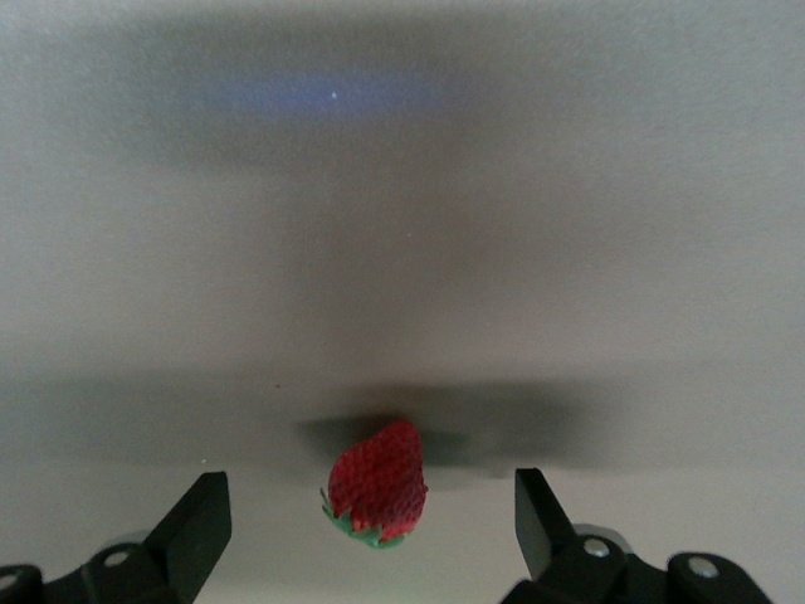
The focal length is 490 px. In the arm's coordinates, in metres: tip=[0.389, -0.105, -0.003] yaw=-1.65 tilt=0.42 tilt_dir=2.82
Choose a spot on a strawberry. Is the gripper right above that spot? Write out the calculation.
Strawberry: at (375, 490)
Spot straight below the gripper: (373, 481)
Offset right in the picture ≈ 0.003 m
Offset up in the picture ≈ 0.011 m
Picture right, in the arm's axes = (cos(yaw), sin(yaw)) = (cos(-1.65), sin(-1.65)) = (-0.079, -0.997)
Picture up, in the arm's axes = (-sin(yaw), cos(yaw)) = (0.997, -0.079)
Move = offset right × picture right + offset up × picture up = 0.003 × (-0.079, -0.997) + 0.011 × (0.997, -0.079) = (0.011, -0.004) m
New position = tip + move = (0.389, -0.105) + (0.011, -0.004) = (0.400, -0.109) m
Distance to move = √(0.011² + (-0.004)²) = 0.012 m
Lined up (within 0.02 m)? 0.012 < 0.02, so yes
